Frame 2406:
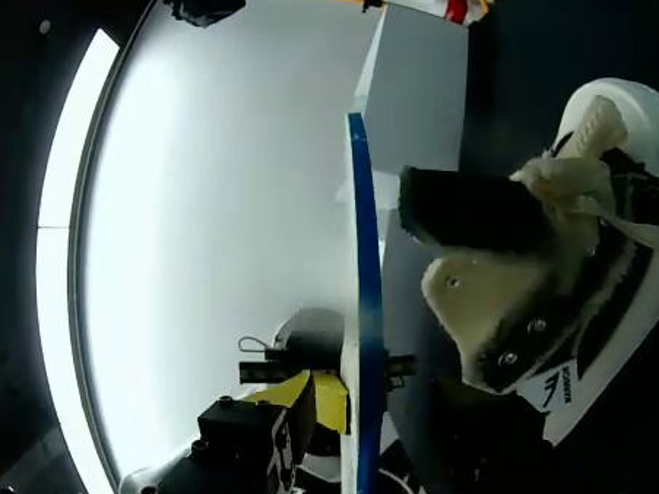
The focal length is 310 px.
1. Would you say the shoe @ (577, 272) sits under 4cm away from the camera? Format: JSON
{"value": false}
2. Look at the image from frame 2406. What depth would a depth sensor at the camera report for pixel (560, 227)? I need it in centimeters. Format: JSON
{"value_cm": 9.5}
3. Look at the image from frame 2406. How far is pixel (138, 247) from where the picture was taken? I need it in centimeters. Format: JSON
{"value_cm": 152.9}
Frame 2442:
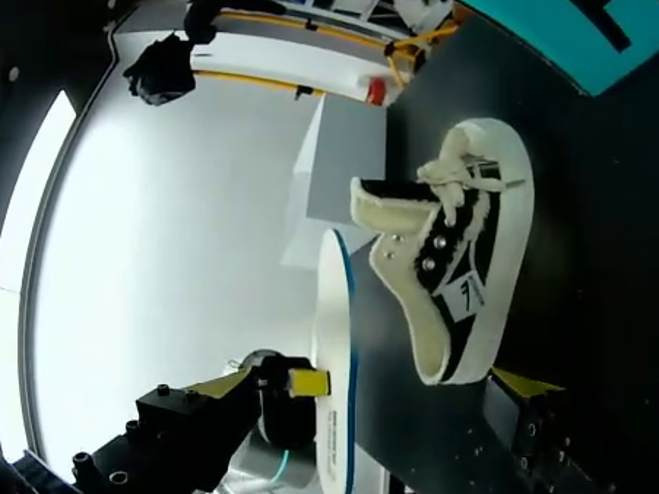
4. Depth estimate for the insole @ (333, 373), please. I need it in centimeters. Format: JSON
{"value_cm": 23.3}
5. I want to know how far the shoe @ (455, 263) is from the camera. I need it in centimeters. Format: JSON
{"value_cm": 22.4}
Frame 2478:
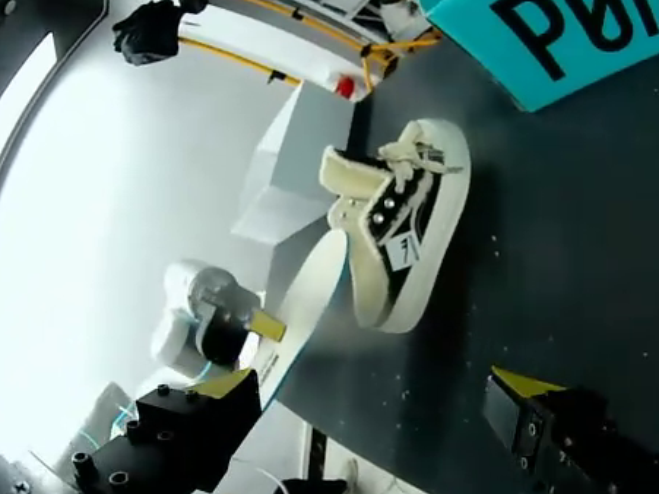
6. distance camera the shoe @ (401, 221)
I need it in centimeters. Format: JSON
{"value_cm": 29.9}
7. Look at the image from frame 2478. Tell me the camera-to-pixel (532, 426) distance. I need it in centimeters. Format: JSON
{"value_cm": 6.0}
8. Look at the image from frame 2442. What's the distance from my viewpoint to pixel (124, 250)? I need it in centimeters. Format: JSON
{"value_cm": 146.4}
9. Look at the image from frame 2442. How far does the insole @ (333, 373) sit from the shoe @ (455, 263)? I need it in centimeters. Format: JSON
{"value_cm": 13.0}
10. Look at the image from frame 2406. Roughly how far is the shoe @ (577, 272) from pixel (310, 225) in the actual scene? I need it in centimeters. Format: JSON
{"value_cm": 145.1}
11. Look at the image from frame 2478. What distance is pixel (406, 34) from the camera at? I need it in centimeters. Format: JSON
{"value_cm": 202.6}
